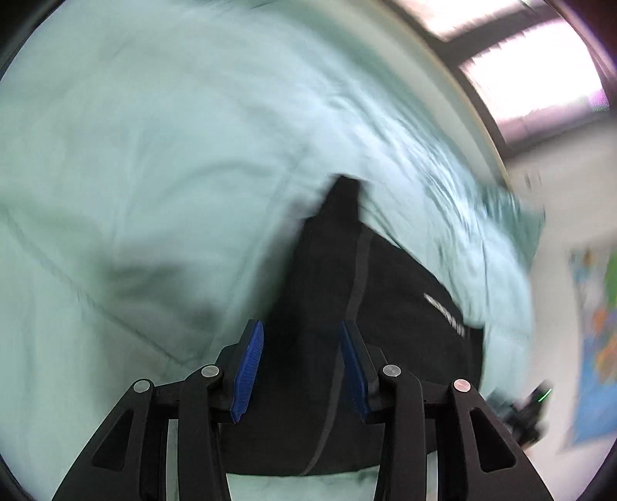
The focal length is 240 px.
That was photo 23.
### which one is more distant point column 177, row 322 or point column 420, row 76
point column 420, row 76

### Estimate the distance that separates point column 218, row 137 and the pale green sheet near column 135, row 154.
10.5cm

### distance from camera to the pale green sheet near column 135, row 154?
18.6cm

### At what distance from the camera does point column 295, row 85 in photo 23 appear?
36.8cm

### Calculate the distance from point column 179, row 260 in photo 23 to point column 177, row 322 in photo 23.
5.7cm

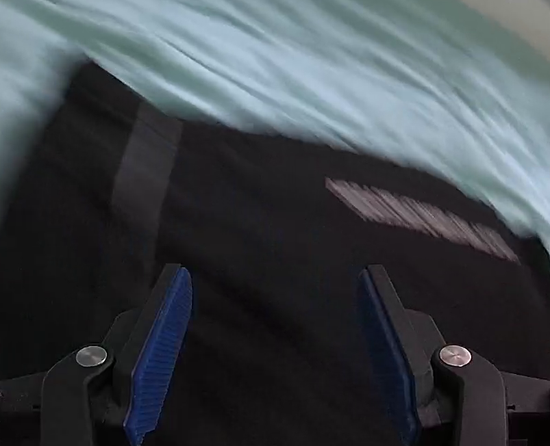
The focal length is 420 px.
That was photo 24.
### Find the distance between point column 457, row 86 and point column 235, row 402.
48.2cm

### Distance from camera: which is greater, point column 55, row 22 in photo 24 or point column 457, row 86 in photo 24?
point column 457, row 86 in photo 24

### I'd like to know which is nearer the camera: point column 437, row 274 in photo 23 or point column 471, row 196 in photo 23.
point column 437, row 274 in photo 23

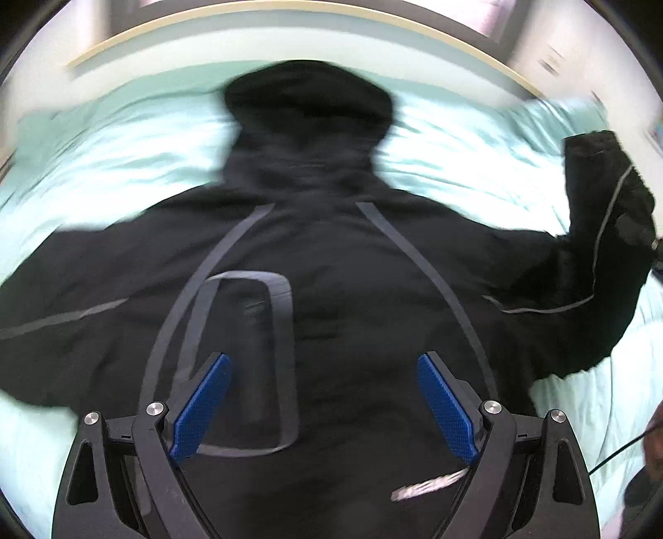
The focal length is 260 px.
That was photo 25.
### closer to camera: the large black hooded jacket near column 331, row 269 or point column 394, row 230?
the large black hooded jacket near column 331, row 269

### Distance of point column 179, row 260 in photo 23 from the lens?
19.7cm

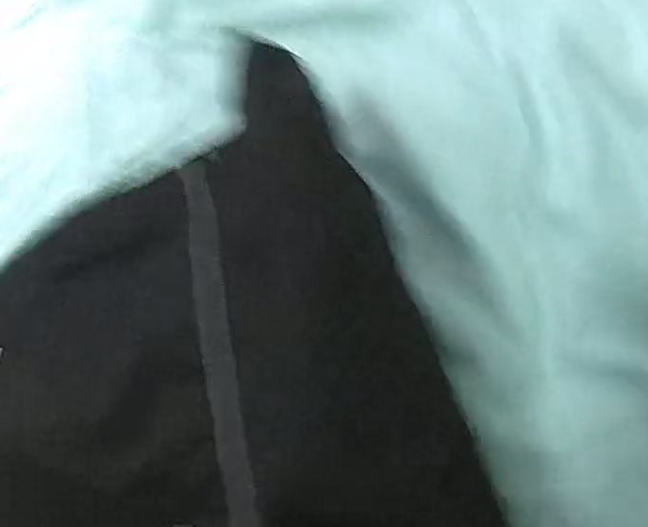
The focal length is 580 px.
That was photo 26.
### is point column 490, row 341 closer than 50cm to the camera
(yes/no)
yes

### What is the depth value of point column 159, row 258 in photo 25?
21.3cm

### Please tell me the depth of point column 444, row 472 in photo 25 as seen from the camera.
16.9cm

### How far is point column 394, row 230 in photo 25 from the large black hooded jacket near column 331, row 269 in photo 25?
9.6cm

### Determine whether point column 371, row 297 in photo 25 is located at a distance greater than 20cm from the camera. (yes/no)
yes

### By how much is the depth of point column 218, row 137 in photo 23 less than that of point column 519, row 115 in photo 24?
30.3cm

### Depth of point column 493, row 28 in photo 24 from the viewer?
56.0cm

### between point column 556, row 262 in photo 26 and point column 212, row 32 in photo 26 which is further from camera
point column 212, row 32 in photo 26

